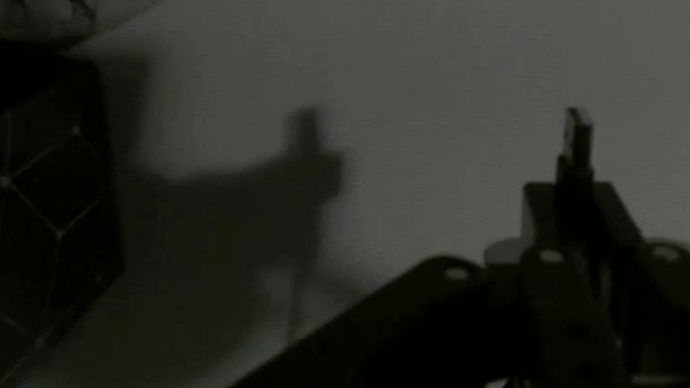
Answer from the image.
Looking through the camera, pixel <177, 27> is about 0.280 metres away.
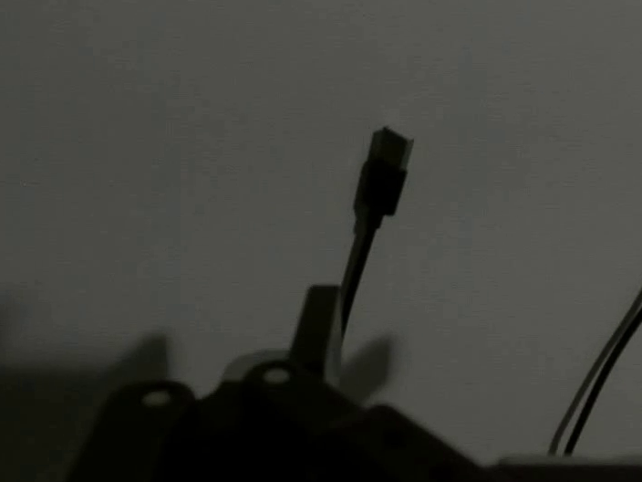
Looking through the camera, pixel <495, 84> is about 0.229 metres away.
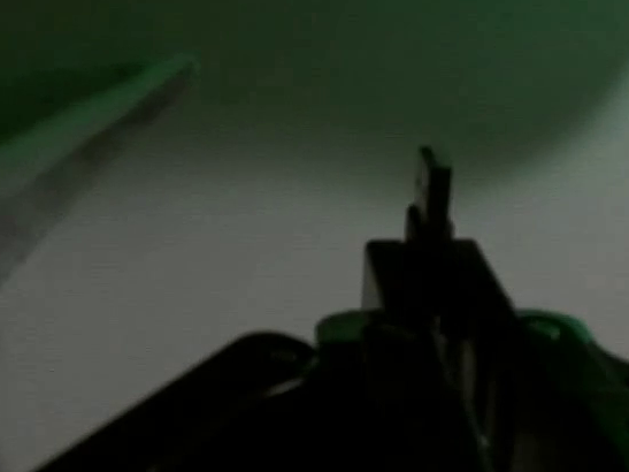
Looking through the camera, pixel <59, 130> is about 0.220 metres away.
